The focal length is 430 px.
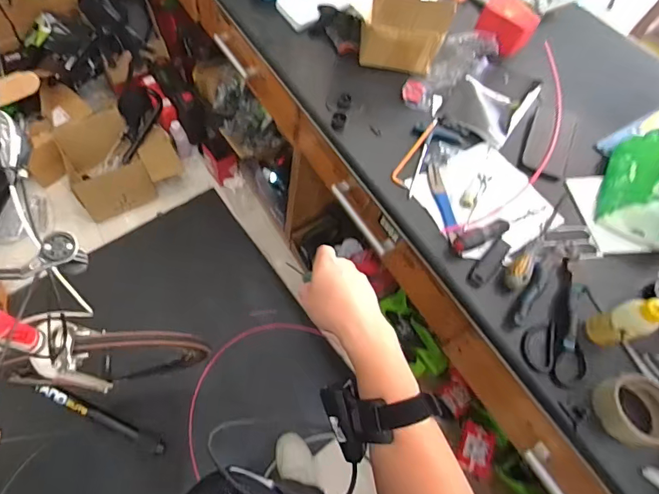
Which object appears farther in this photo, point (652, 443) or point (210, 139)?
point (210, 139)

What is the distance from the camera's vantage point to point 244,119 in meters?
1.42

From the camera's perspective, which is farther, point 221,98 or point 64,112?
point 64,112

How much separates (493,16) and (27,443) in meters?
1.70

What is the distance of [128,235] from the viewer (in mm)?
1544

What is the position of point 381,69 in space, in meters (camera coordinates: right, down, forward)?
(0.111, -0.391, 0.922)

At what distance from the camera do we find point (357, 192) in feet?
2.99

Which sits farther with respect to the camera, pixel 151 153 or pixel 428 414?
pixel 151 153

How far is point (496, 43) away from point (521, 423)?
73.5 centimetres

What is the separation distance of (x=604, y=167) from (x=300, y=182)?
0.74 meters

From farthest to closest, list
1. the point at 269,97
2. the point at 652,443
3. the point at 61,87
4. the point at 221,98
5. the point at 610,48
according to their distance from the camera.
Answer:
the point at 61,87 > the point at 221,98 > the point at 610,48 > the point at 269,97 > the point at 652,443

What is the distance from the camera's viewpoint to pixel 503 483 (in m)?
1.37

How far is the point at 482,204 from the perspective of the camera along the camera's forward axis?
0.78 meters

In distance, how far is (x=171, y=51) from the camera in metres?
1.78

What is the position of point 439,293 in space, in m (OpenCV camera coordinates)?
(0.194, 0.080, 0.833)

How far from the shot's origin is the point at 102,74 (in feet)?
5.38

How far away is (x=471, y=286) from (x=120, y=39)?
5.488ft

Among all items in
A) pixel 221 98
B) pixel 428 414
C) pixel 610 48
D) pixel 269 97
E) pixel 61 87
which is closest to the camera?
pixel 428 414

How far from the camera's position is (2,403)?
1178 mm

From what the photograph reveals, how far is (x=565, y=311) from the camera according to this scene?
2.350ft

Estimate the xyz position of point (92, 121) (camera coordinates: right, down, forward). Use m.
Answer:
(-0.934, -0.495, 1.521)

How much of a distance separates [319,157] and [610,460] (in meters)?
0.72

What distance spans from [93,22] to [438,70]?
1449 millimetres
